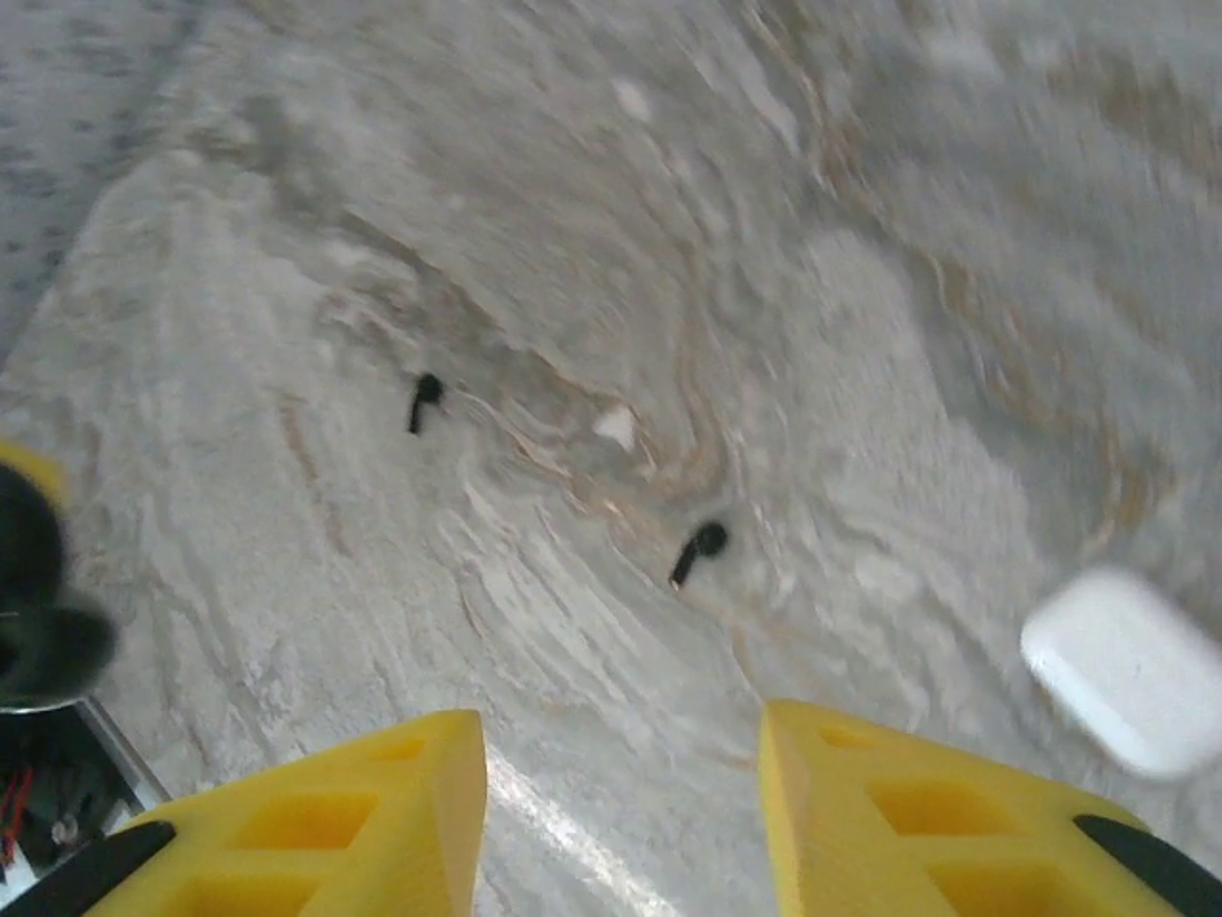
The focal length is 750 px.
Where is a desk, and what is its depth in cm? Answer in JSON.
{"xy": [287, 211], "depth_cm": 48.4}
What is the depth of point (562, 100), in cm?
40.7
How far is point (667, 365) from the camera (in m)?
0.340
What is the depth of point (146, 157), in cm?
57.7
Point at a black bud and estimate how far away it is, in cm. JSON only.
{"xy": [699, 549], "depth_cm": 31.0}
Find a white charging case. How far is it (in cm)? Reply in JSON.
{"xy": [1127, 671], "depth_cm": 22.6}
